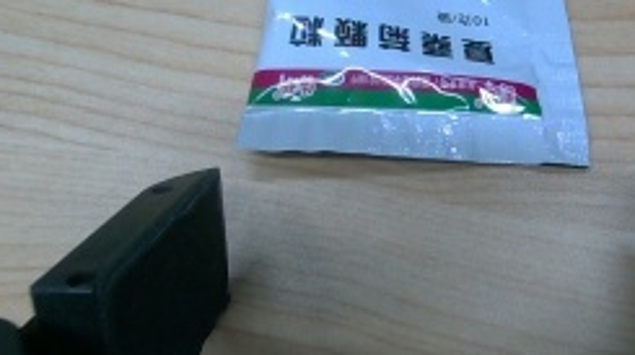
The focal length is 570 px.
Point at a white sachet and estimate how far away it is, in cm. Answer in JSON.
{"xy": [413, 16], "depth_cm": 12.4}
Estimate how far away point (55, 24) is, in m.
0.133
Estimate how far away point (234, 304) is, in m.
0.101
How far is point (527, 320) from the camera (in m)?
0.100
